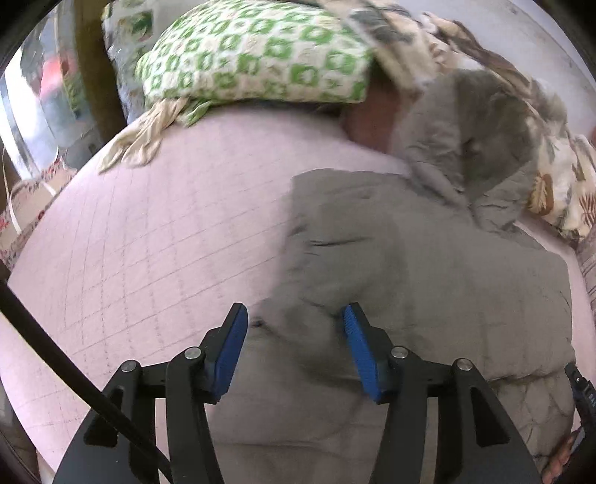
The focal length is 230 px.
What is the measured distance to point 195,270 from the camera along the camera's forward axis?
0.212 meters

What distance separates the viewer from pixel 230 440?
11.1 cm

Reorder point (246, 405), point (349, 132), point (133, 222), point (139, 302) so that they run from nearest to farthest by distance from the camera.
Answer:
point (246, 405), point (139, 302), point (133, 222), point (349, 132)

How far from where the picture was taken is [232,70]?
28.5 centimetres

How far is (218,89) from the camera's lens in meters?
0.327

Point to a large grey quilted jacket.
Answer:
(428, 260)

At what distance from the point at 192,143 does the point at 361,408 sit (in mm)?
427

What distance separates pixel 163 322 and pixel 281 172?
23.9 centimetres

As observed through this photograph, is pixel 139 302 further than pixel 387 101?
No

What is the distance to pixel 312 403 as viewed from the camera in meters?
0.131

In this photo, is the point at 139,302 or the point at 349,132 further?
the point at 349,132

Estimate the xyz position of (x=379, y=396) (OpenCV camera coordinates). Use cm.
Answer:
(2.8, 5.0, 6.2)

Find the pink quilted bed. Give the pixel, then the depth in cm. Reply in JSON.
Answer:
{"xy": [149, 242], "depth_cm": 22.5}

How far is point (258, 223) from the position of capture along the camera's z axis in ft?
0.824

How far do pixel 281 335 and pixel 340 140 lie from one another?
1.195 ft

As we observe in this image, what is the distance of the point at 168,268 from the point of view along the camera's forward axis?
210 millimetres

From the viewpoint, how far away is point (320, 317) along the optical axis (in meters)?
0.142

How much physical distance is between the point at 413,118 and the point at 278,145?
21.1 cm

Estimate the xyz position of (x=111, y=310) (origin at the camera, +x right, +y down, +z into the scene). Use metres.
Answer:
(-0.192, 0.064, 0.174)
